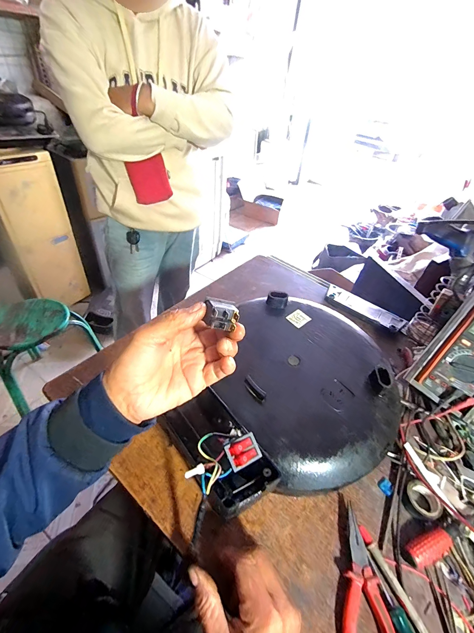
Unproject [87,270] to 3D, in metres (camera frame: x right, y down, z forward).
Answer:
(-0.959, -0.293, 1.811)

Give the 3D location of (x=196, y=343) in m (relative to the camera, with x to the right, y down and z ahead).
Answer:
(-0.044, 0.030, 0.308)

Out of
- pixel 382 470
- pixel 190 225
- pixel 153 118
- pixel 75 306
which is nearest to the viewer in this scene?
pixel 382 470

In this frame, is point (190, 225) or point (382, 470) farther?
point (190, 225)

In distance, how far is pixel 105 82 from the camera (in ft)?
2.240

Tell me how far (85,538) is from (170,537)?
1.089 feet

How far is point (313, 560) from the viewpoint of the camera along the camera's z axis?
0.328 metres

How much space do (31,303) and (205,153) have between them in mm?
1366

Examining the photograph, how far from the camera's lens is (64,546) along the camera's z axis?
20.67 inches

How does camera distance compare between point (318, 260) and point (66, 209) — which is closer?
point (66, 209)

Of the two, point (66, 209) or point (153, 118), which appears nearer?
point (153, 118)

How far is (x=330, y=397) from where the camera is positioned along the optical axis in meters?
0.381

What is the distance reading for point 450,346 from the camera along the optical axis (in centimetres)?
47.3

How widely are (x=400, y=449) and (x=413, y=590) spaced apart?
15.9cm

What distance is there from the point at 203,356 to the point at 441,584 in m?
0.382

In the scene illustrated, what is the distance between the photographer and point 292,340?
45.2cm

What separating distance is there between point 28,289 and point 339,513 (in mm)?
1818

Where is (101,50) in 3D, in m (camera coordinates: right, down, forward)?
(-0.320, -0.626, 0.664)

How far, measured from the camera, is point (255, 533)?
1.117 feet

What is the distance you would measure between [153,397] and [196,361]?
0.056m

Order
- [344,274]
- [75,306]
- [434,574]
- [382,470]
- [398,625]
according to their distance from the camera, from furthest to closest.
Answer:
[344,274]
[75,306]
[382,470]
[434,574]
[398,625]

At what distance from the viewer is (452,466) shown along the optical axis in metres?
0.412

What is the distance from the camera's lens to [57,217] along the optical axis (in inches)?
60.34
